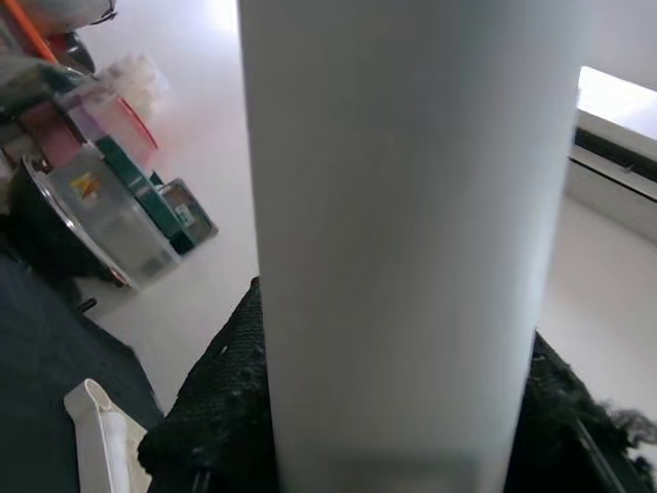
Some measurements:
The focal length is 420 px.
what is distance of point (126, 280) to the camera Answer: 110.7 centimetres
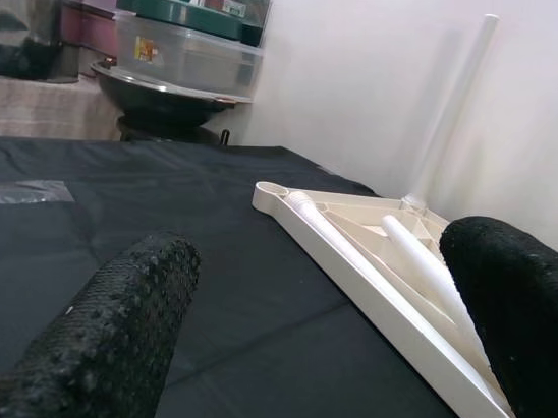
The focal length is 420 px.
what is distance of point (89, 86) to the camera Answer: 121.4 centimetres
